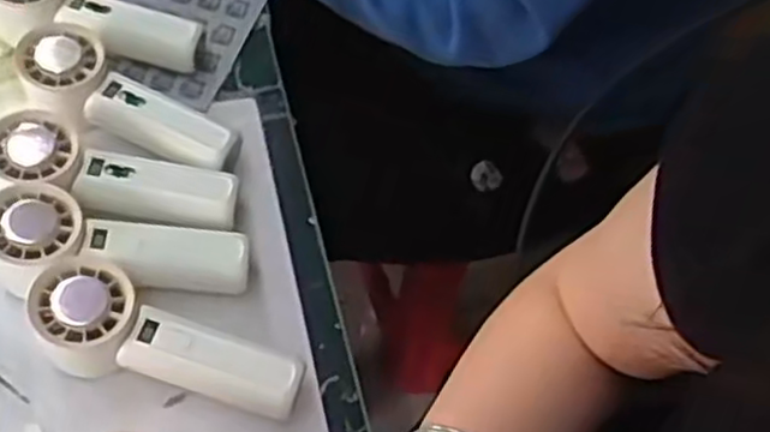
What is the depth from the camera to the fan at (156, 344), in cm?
47.6
